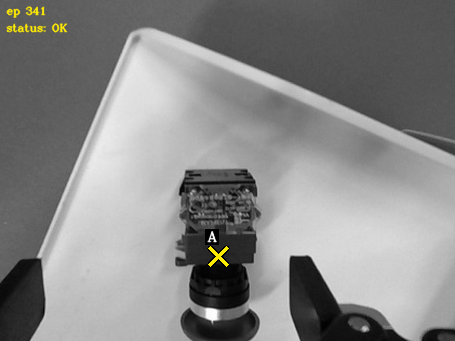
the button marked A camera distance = 200 millimeters
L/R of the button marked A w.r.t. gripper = right
